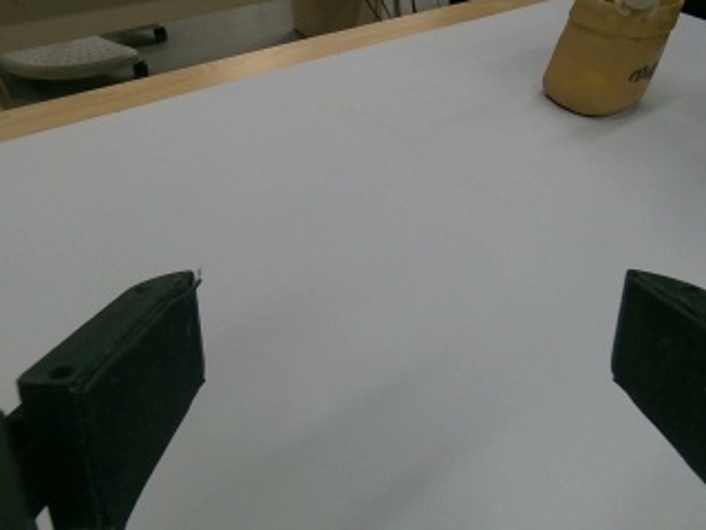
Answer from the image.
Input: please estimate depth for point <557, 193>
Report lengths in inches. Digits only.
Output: 11.8
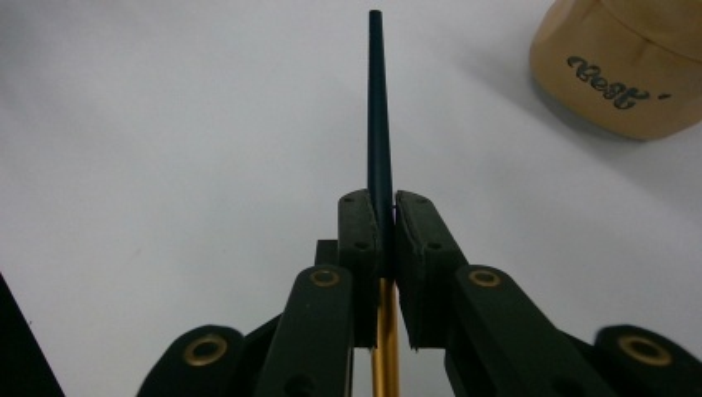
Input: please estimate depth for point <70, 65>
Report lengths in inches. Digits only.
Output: 10.0
